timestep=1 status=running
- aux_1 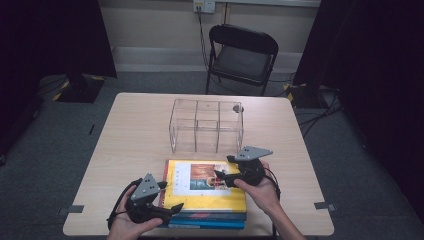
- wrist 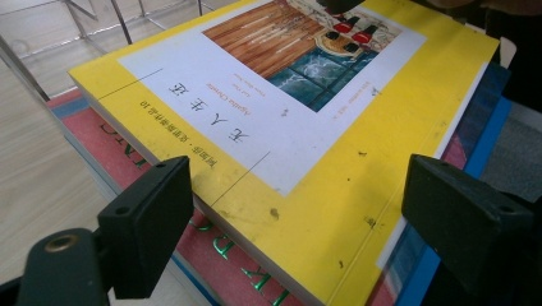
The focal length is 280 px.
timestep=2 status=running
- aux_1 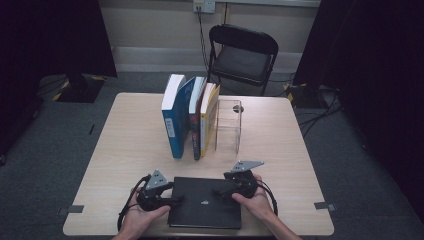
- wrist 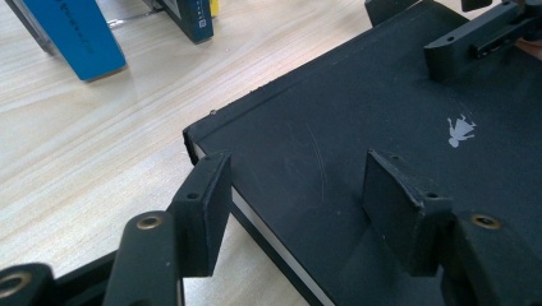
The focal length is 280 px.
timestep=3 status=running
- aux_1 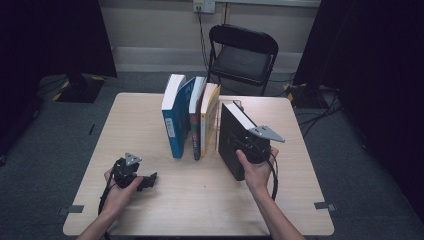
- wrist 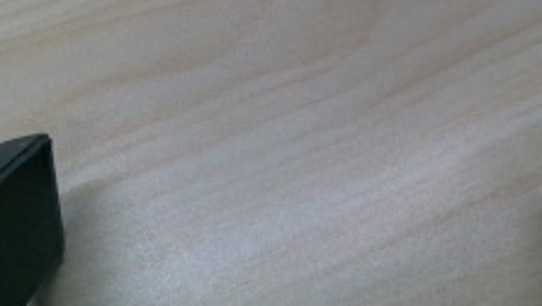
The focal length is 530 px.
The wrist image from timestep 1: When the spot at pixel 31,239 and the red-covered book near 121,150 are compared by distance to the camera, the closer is the red-covered book near 121,150.
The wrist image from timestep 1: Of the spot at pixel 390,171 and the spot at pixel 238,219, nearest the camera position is the spot at pixel 238,219.
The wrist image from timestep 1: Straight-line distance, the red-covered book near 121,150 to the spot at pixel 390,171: 0.12 m.
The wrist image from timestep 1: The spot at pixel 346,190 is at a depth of 0.11 m.
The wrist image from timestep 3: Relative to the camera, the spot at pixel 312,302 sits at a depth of 0.10 m.
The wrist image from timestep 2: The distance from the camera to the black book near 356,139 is 0.12 m.
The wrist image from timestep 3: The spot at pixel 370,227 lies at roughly 0.10 m from the camera.
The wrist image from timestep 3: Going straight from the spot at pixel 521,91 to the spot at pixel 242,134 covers 0.06 m.
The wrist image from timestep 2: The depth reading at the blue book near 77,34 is 0.15 m.
